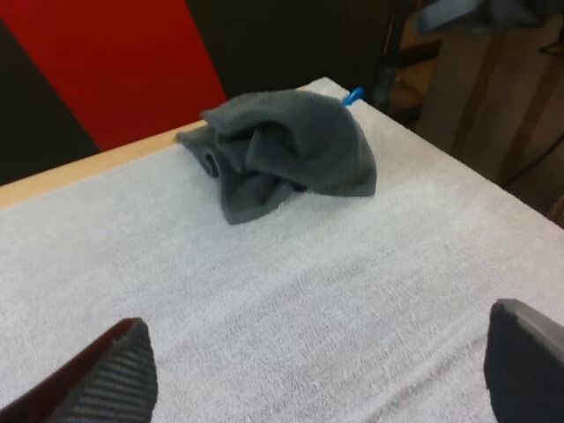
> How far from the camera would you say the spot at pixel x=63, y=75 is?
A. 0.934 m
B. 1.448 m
A.
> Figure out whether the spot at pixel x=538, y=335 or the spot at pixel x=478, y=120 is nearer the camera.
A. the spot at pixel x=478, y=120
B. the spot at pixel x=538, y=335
B.
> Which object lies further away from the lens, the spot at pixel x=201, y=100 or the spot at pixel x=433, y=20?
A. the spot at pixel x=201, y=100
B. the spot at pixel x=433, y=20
A.
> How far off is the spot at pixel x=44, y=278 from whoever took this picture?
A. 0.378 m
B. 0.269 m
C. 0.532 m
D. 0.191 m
C.
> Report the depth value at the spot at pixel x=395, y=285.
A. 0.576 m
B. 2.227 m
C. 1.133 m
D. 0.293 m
A.
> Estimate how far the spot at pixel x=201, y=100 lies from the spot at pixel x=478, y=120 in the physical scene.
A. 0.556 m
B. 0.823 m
B.
